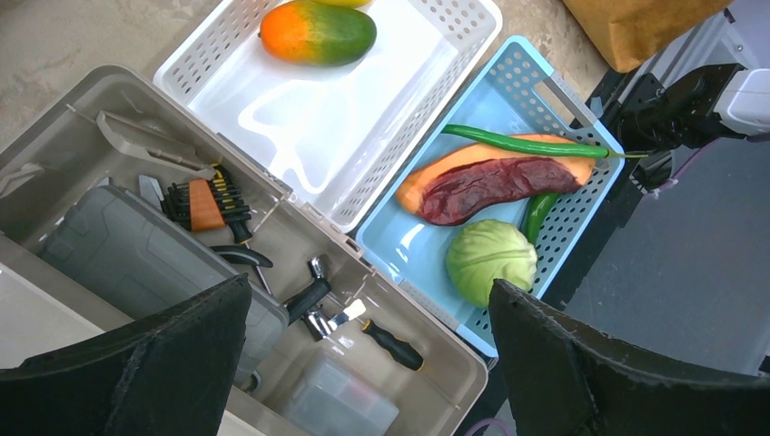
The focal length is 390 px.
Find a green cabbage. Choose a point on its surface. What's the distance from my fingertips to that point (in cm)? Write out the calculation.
Where the fingertips would meet: at (370, 285), depth ≈ 14.8 cm
Green cabbage: at (490, 253), depth ≈ 41.5 cm
Forward = object depth − fingertip depth = 41.5 − 14.8 = 26.7 cm
Right of the fingertips ≈ 11.4 cm
Down from the fingertips ≈ 1.0 cm
Straight-line distance = √(forward² + right² + down²) = √(26.7² + 11.4² + 1.0²) = 29.0 cm
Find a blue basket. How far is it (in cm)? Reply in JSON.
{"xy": [501, 104], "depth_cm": 50.8}
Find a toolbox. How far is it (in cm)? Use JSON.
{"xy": [60, 159], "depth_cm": 30.8}
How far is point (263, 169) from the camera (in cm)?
33.6
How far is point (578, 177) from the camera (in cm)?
48.2
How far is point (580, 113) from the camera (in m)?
0.45
